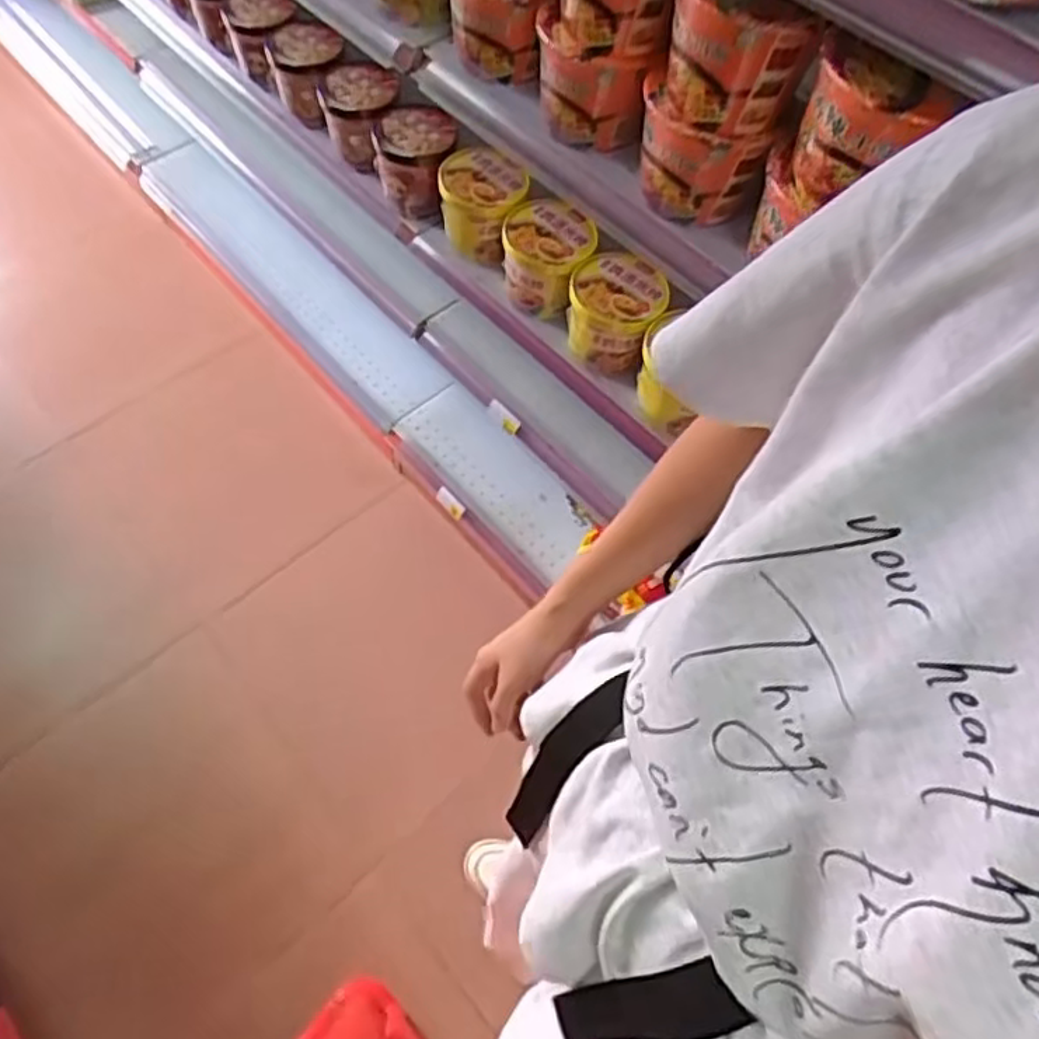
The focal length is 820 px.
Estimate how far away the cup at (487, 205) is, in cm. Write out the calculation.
Endpoints: (484, 146), (484, 266)
Physical span ~ 15.9 cm
Apparent span = 266 - 146 = 120 px
Distance from the camera = focal length * physical span / apparent span = 820 * 15.9 / 120 = 108.7 cm
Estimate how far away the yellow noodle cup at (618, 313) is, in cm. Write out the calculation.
Endpoints: (618, 250), (618, 377)
Physical span ~ 15.4 cm
Apparent span = 377 - 250 = 127 px
Distance from the camera = focal length * physical span / apparent span = 820 * 15.4 / 127 = 99.4 cm
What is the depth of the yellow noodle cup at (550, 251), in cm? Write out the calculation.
Endpoints: (549, 197), (549, 320)
Physical span ~ 15.6 cm
Apparent span = 320 - 197 = 123 px
Distance from the camera = focal length * physical span / apparent span = 820 * 15.6 / 123 = 104.0 cm
